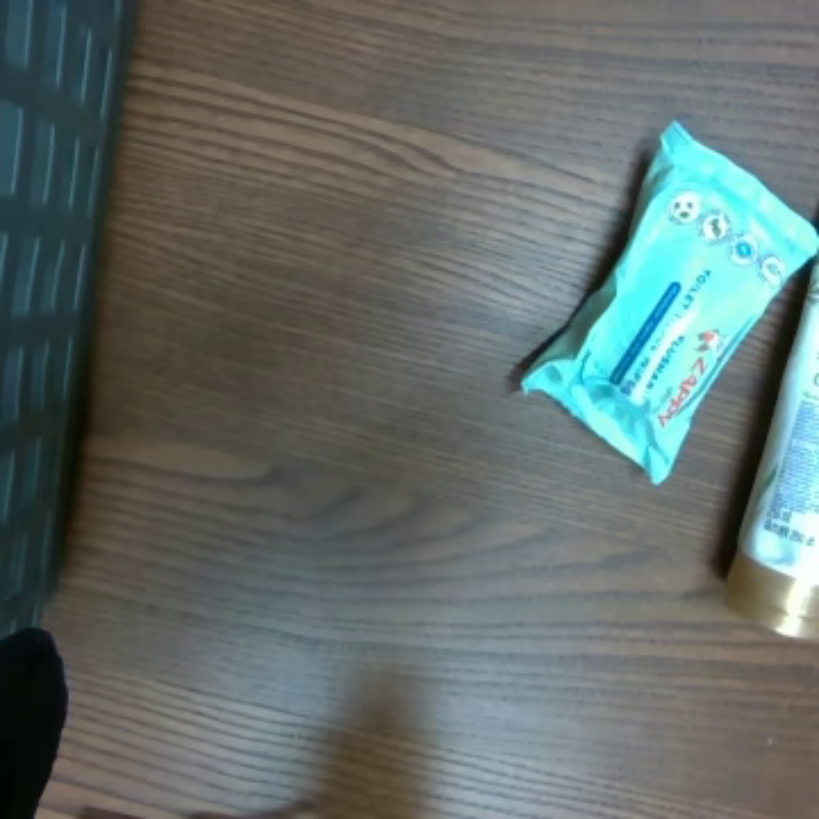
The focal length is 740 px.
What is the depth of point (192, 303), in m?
0.337
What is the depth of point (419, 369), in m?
0.342
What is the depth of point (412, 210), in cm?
33.1
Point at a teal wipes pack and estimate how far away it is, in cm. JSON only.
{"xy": [722, 242], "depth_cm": 30.3}
